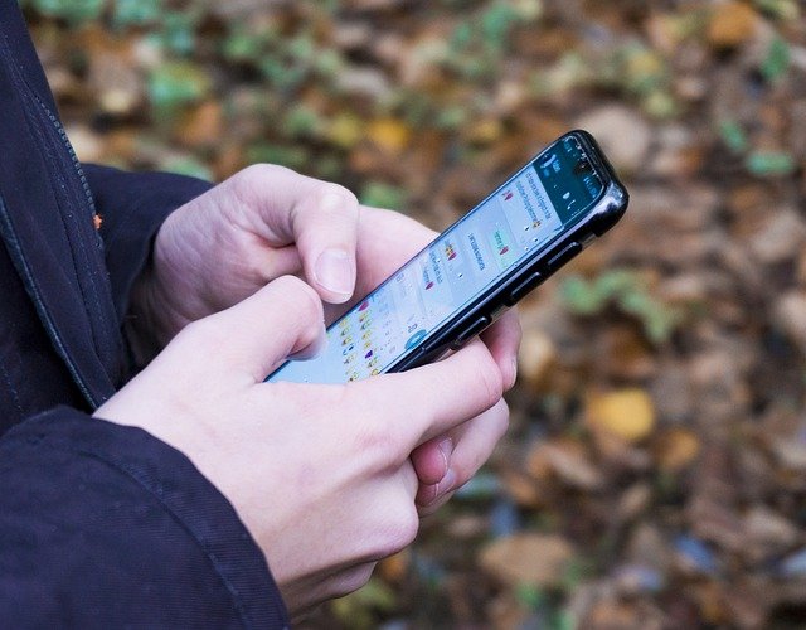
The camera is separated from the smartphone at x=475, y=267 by 46.4 centimeters.
